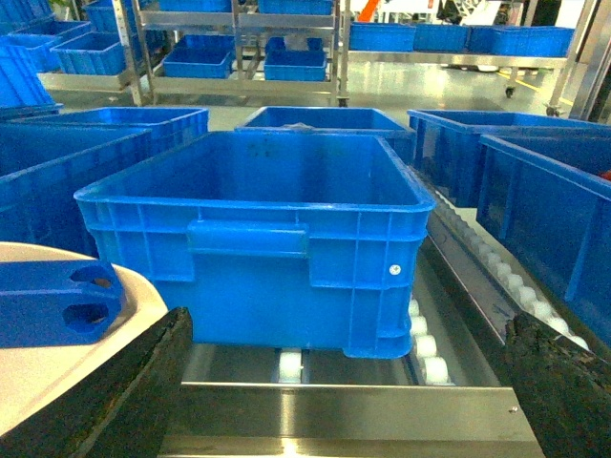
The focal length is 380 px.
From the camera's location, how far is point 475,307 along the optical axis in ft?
1.500

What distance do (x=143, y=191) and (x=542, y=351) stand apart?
44.1cm

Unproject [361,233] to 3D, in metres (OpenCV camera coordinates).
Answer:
(0.041, -0.005, 0.325)

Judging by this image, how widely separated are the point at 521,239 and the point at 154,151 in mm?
682

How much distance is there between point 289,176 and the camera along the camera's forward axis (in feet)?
2.420

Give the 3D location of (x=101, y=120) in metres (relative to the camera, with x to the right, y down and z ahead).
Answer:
(-0.601, -0.337, 1.076)

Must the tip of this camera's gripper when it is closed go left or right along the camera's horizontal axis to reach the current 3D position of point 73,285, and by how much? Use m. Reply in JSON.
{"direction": "left", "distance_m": 0.158}

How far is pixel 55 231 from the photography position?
1.509 ft

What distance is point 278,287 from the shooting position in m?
0.353

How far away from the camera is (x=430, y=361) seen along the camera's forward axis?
37.6 cm

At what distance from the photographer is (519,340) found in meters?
0.092

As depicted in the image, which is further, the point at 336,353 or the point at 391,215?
the point at 336,353

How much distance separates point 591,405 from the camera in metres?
0.072

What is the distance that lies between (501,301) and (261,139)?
486mm

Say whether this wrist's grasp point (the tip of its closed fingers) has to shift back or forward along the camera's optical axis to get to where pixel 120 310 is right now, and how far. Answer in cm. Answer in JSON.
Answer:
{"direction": "forward", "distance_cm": 15.8}

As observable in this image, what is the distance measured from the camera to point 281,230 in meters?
0.314

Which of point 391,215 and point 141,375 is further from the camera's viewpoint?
point 391,215

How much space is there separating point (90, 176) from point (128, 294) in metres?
0.337

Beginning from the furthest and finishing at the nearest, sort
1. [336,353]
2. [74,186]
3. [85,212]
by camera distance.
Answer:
[74,186], [336,353], [85,212]

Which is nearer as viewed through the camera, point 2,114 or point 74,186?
point 74,186

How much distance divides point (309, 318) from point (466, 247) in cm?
39.5

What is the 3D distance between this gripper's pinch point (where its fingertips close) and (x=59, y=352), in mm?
228

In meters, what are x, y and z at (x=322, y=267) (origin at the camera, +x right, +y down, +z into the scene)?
(0.008, 0.026, 0.341)

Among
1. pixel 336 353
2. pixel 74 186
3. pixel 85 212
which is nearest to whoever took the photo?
pixel 85 212

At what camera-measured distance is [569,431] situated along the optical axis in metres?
0.078

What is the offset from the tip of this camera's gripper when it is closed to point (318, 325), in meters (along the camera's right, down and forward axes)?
(-0.004, 0.062, 0.271)

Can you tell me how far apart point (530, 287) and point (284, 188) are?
45.5 cm
